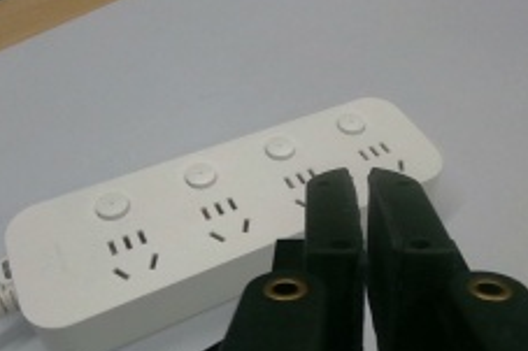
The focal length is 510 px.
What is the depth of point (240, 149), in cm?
25.7
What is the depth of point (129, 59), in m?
0.35
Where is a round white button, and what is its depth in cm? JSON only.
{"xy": [112, 205], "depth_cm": 22.8}
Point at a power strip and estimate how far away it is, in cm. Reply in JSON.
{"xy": [140, 249], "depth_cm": 21.8}
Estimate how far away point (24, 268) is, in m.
0.21
